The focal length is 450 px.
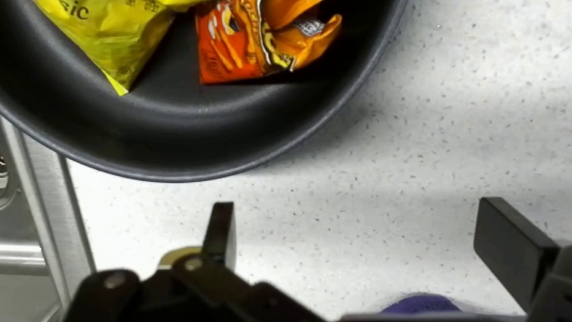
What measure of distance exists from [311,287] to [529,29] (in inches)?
8.98

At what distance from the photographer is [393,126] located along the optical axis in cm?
29.6

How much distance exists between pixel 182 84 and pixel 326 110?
0.112 metres

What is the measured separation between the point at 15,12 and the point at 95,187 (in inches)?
5.25

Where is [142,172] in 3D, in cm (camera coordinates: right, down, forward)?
(-8.5, 0.7, 26.5)

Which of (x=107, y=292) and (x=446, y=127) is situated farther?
(x=446, y=127)

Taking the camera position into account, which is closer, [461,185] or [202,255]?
[202,255]

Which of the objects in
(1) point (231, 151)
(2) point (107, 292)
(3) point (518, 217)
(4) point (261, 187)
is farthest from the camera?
(4) point (261, 187)

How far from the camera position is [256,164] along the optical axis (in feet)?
0.834

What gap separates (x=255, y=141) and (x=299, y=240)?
103 millimetres

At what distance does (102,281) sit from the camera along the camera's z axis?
0.104m

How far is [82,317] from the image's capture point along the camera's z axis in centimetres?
9.4

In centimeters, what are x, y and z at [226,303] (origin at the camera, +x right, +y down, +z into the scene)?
(-1.2, 3.0, 9.3)

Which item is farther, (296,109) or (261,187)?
(261,187)

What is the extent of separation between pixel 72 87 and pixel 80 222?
0.124m

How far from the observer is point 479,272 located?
12.79 inches

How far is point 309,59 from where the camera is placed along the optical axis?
0.225 meters

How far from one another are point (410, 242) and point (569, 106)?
13.0cm

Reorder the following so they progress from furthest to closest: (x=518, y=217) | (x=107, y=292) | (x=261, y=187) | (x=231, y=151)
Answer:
1. (x=261, y=187)
2. (x=231, y=151)
3. (x=518, y=217)
4. (x=107, y=292)

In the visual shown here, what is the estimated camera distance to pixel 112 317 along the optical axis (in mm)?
94

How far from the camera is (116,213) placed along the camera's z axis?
353mm

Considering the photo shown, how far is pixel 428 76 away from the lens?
0.282 metres

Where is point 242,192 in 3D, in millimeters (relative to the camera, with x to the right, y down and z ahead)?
(-32, 23, 329)
